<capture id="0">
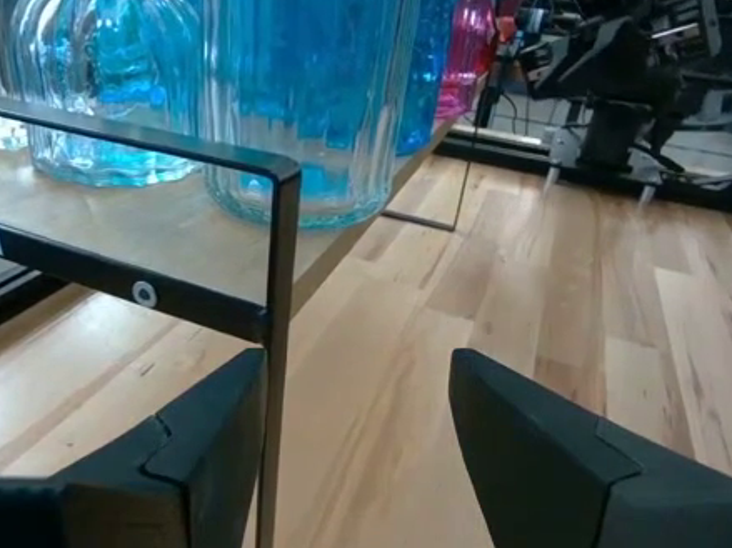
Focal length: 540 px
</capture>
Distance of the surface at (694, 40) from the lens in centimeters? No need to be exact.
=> About 49 cm
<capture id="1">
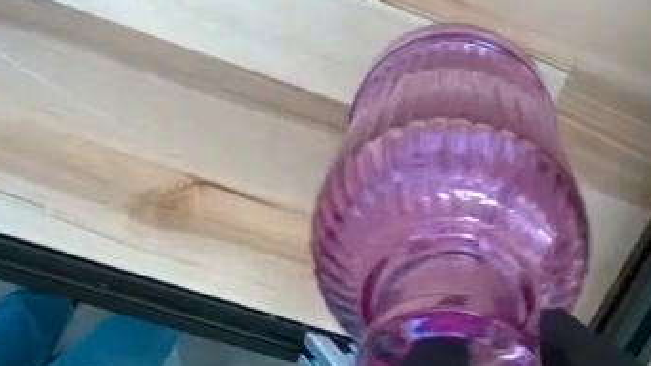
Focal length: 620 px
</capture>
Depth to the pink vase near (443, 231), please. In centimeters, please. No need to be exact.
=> About 11 cm
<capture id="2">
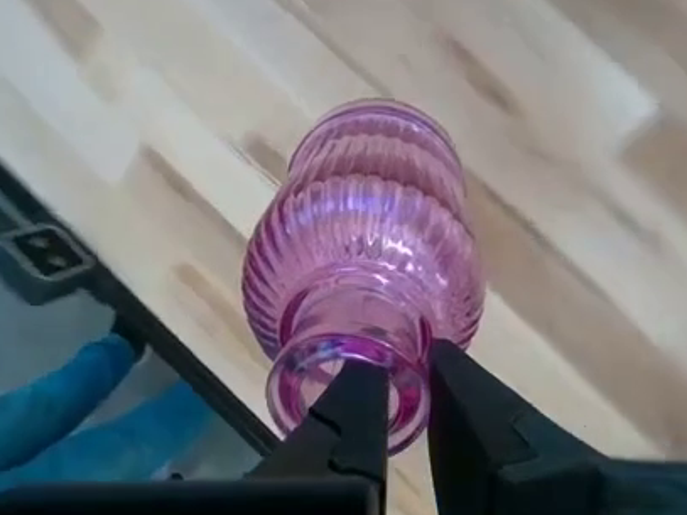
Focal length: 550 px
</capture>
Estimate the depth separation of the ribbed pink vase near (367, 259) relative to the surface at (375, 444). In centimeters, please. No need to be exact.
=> About 6 cm
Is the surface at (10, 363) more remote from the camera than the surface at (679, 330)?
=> Yes
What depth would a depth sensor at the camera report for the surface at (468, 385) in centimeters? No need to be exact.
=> About 8 cm
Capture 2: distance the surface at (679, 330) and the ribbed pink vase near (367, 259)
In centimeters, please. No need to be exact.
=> About 26 cm
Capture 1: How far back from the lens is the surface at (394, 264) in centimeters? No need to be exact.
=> About 11 cm
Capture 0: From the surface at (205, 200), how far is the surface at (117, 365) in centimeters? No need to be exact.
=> About 19 cm
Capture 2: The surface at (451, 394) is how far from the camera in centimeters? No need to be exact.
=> About 8 cm
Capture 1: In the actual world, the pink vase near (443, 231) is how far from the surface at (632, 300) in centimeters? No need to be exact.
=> About 13 cm
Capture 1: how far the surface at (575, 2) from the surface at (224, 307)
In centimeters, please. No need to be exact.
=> About 17 cm
